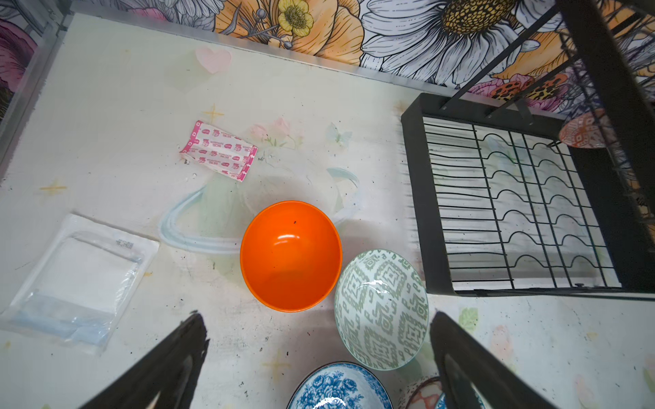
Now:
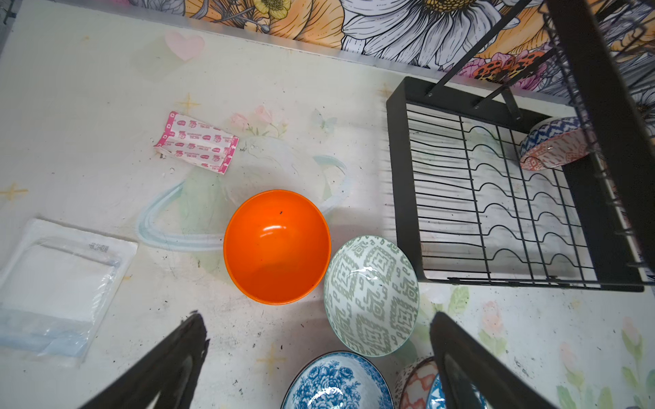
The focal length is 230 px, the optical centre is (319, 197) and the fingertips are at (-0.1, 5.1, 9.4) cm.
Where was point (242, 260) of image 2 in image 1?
[257, 265]
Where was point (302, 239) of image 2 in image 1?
[314, 249]
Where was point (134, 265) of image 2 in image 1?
[155, 263]
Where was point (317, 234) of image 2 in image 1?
[329, 245]
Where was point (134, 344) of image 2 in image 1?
[150, 338]
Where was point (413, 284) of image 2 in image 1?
[423, 301]
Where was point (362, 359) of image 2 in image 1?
[366, 372]
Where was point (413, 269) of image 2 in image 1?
[424, 286]
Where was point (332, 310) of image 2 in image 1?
[342, 320]
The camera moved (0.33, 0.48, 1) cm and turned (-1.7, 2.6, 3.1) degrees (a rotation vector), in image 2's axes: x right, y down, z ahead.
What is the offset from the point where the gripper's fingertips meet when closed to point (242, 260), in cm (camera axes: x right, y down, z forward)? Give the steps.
Same point in image 1: (257, 265)
Lens distortion: small
With the camera's turn undone = (257, 265) rotated by (1.7, -2.6, -3.1) degrees = (250, 262)
Disparity in x = 250 - 242 = 8 px, too small to triangulate
Depth ≈ 25.5 cm
Right of the camera ≈ -8.4 cm
Down from the camera ≈ 6.5 cm
From the fingertips = (right, down, depth) - fingertips = (-8.4, 6.5, 25.5) - (-0.1, 5.1, 9.4) = (-8.3, 1.4, 16.1) cm
Between the fingers? no
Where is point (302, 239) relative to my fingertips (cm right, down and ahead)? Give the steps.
Same point in image 1: (314, 249)
Lens distortion: small
With the camera's turn undone = (314, 249) rotated by (1.7, -2.6, -3.1) degrees = (306, 242)
Disparity in x = 306 - 302 = 4 px, too small to triangulate
Depth ≈ 29.5 cm
Right of the camera ≈ -2.1 cm
Down from the camera ≈ 5.0 cm
From the fingertips = (right, down, depth) - fingertips = (-2.1, 5.0, 29.5) - (-0.1, 5.1, 9.4) = (-2.0, -0.1, 20.1) cm
Between the fingers? no
